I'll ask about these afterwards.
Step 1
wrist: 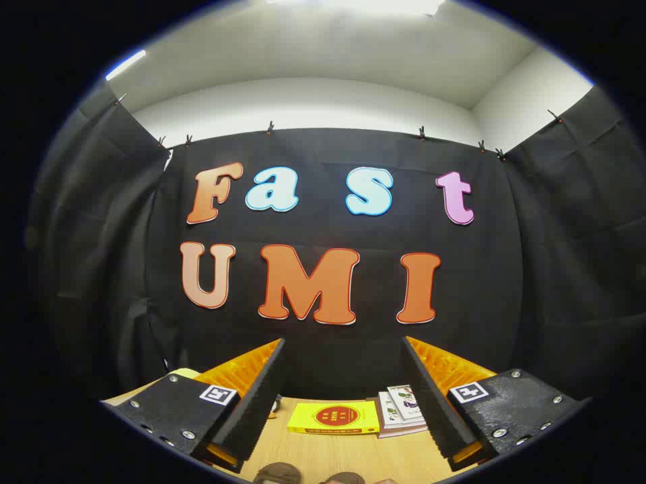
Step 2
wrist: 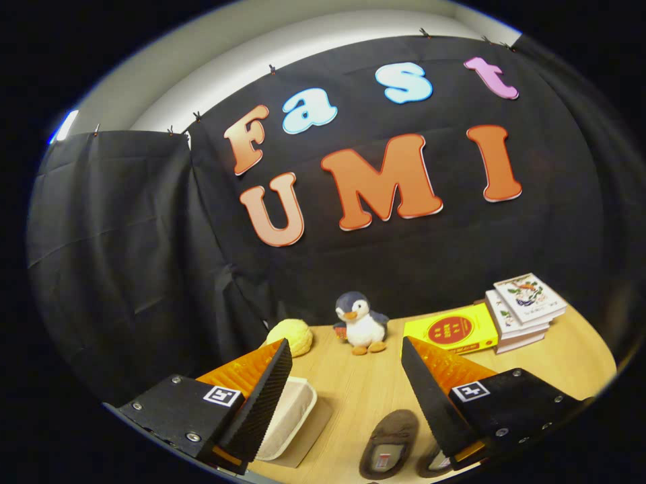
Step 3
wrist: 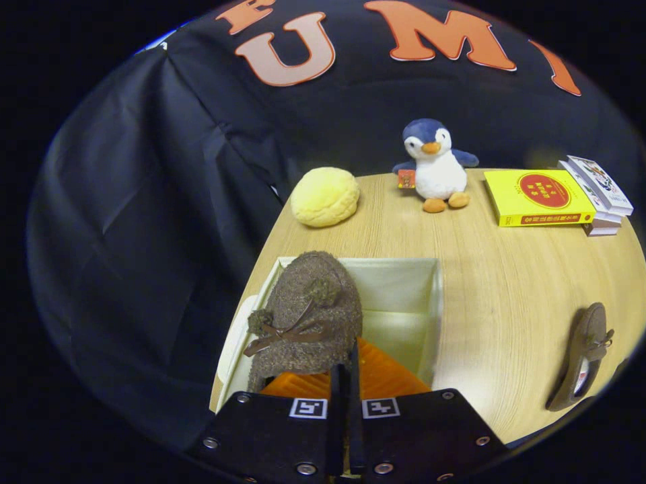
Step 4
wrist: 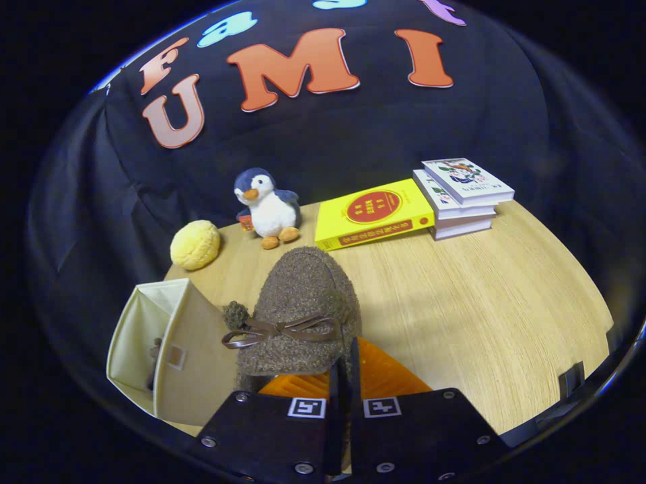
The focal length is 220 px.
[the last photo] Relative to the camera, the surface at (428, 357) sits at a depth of 251 millimeters.
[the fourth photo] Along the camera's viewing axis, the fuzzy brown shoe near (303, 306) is 140 millimeters out.
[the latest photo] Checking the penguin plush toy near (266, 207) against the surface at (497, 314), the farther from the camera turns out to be the penguin plush toy near (266, 207).
